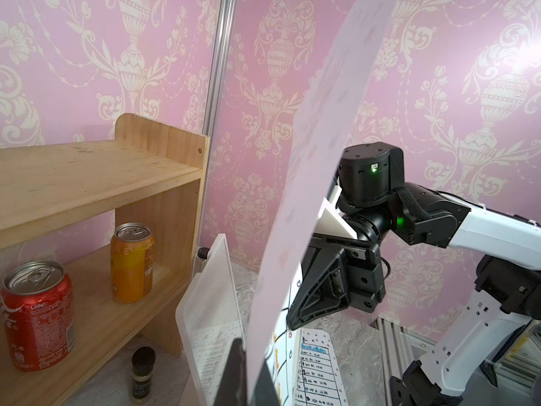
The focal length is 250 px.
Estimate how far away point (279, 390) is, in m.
0.212
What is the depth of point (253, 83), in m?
0.797
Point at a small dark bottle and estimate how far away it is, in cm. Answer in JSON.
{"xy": [143, 356], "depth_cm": 46.1}
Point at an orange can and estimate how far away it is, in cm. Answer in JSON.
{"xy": [134, 239], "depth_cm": 38.2}
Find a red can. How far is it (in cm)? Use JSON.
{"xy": [35, 299], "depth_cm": 26.5}
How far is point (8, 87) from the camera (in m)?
0.364
